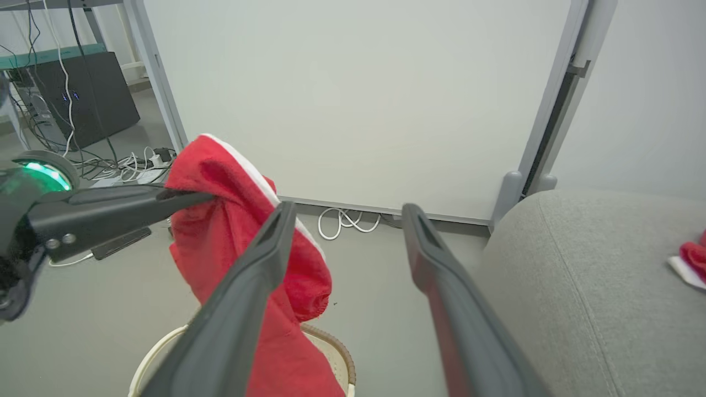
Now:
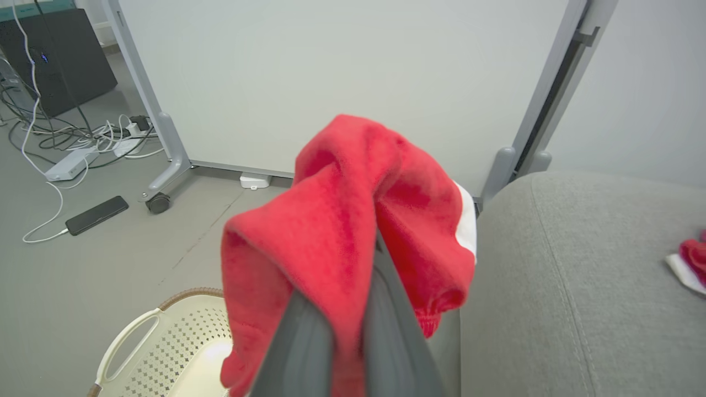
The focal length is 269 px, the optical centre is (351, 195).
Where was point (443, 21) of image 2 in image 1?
[448, 60]
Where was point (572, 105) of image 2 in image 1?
[571, 130]
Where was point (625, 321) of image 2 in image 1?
[635, 316]
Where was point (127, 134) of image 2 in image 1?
[150, 165]
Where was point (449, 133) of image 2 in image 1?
[457, 159]
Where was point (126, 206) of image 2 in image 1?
[148, 232]
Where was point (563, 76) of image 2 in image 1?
[561, 104]
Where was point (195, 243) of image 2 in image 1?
hidden
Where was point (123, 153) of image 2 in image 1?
[146, 182]
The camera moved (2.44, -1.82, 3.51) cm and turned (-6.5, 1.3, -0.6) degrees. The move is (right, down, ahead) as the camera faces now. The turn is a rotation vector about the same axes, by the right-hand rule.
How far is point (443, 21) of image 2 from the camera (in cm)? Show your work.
Match in image 1: (448, 60)
Lens distortion: small
With the camera's turn undone = (448, 60) rotated by (6.5, -1.3, 0.6) degrees = (449, 22)
Shift in x = 449 − 443 = 6 px, too small to triangulate
Depth by eye ≈ 50.4 cm
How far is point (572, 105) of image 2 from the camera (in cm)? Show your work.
Match in image 1: (571, 130)
Lens distortion: too large to triangulate
Depth by eye ≈ 54.4 cm
